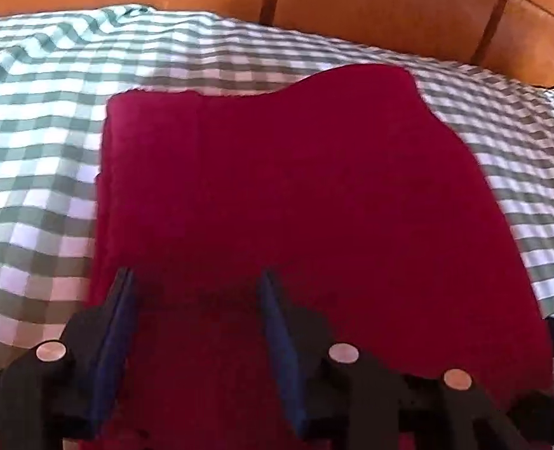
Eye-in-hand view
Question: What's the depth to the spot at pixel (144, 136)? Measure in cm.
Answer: 16.3

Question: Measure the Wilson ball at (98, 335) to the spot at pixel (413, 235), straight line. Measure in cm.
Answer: no Wilson ball in this image

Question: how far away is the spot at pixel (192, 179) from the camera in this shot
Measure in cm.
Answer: 15.2

